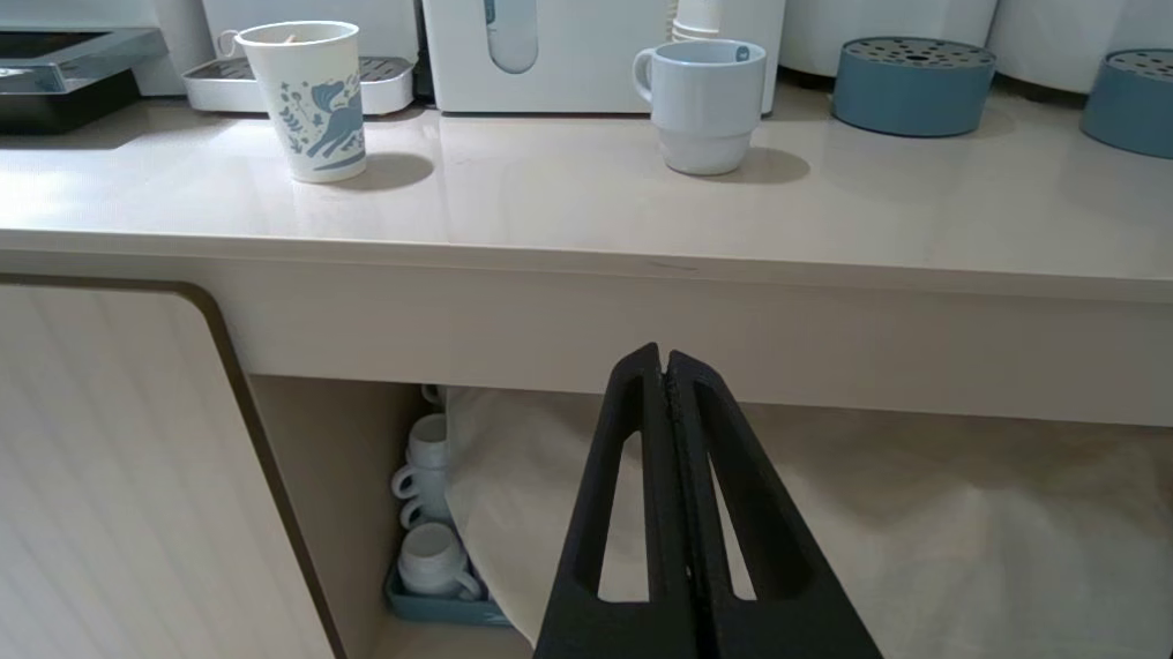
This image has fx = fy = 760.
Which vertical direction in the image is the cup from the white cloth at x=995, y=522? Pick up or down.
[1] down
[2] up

[2] up

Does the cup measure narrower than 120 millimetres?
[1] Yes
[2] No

[1] Yes

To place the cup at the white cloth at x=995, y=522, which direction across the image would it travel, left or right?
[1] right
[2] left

[1] right

